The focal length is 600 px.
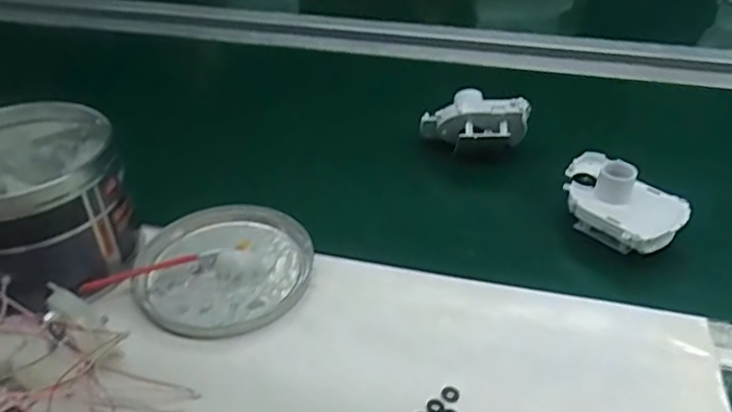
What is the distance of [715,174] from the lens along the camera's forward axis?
845 millimetres

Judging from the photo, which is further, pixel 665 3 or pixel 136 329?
pixel 665 3

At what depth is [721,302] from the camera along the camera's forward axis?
0.90 metres

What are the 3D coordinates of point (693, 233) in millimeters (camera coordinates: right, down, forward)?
(481, 41, 882)

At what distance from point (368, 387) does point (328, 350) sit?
40 mm

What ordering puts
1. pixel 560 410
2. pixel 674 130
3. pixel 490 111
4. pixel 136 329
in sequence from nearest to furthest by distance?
1. pixel 560 410
2. pixel 136 329
3. pixel 490 111
4. pixel 674 130

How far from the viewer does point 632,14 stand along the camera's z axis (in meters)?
1.21

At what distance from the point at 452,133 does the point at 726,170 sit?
49.5 centimetres

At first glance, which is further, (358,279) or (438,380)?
(358,279)

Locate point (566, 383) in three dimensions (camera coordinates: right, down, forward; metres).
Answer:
(0.126, 0.111, 0.377)

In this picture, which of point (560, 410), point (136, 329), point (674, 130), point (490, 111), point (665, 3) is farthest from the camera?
point (665, 3)

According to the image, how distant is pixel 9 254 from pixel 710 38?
107.3 centimetres

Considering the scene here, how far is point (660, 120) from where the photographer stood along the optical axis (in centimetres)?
81.7

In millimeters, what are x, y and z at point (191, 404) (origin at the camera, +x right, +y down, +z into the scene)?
(-104, 119, 358)

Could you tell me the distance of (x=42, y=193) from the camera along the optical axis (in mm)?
365

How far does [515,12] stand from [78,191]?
86.3 centimetres

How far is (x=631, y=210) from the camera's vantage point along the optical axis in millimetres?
465

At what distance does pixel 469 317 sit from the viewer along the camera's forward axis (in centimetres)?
42.5

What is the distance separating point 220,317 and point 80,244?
108 mm

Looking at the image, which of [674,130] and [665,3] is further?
[665,3]

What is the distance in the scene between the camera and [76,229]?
1.320ft

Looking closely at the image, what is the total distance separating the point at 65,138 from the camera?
47.9 centimetres

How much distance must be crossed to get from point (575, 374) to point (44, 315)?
341 mm
